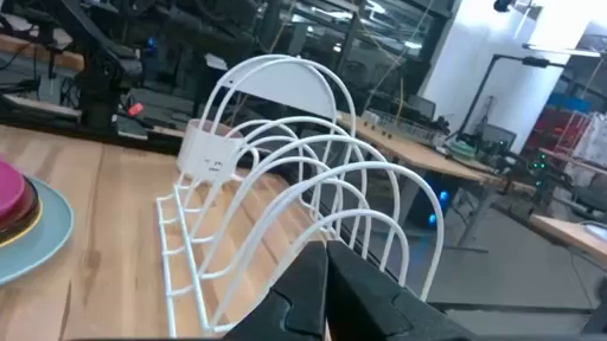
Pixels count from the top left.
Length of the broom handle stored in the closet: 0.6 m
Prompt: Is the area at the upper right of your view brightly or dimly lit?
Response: Brightly lit

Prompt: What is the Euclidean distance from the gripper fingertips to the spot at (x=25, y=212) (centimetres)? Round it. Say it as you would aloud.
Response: thirty-six centimetres

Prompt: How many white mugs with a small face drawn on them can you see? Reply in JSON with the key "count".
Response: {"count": 1}

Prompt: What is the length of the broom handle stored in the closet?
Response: 0.6 m

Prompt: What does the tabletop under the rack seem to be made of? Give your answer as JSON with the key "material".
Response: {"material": "wood"}

